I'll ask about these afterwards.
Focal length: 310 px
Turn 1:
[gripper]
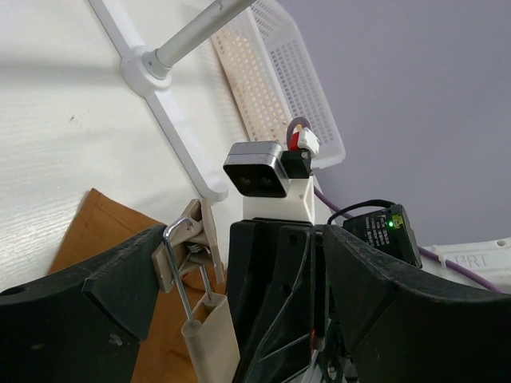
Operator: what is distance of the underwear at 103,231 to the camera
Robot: ~28.7 centimeters
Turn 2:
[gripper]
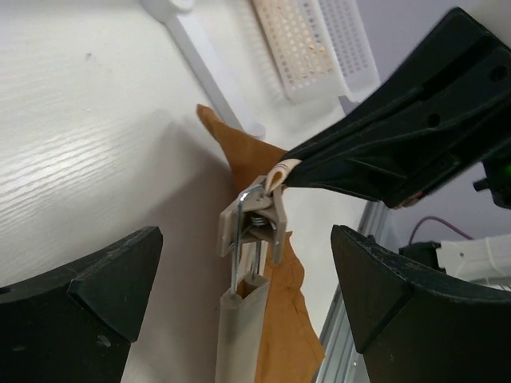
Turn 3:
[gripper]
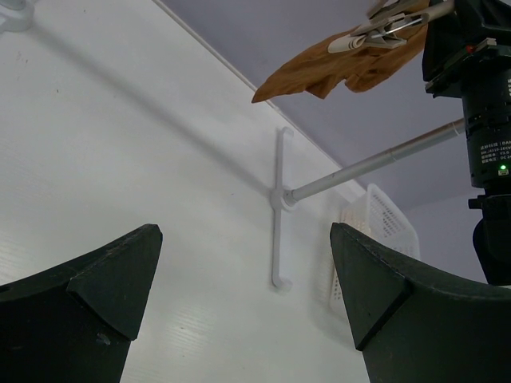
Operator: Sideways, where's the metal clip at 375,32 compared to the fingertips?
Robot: 11.9 centimeters to the right
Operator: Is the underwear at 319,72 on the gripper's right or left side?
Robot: right
